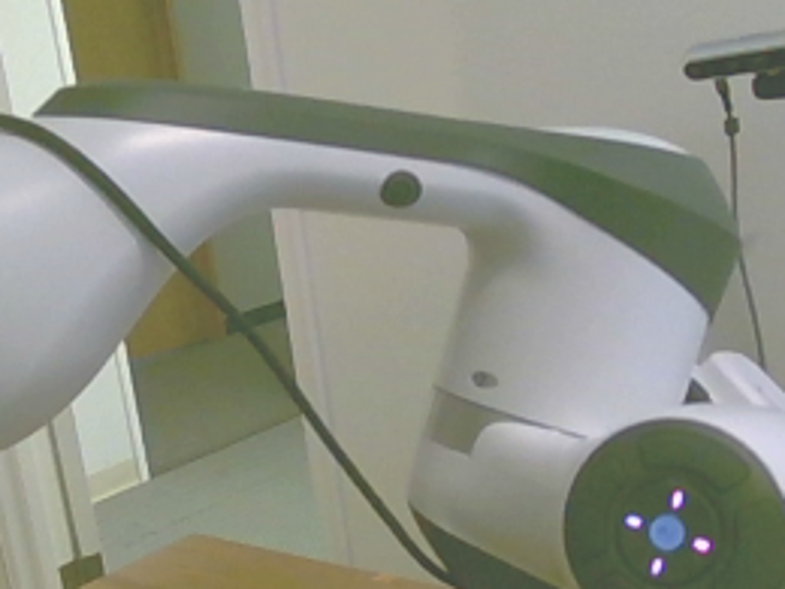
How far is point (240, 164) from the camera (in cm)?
38.2
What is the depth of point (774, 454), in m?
0.353
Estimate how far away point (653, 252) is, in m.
0.413
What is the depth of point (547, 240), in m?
0.415
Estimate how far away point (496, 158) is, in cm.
40.9
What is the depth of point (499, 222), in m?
0.419
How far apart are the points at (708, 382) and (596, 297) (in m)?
0.140
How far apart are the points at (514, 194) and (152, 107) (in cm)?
12.8
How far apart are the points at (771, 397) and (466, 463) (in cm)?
19.5
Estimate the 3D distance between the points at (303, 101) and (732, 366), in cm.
25.0
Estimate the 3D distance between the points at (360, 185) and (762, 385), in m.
0.253
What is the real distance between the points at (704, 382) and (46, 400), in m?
0.300
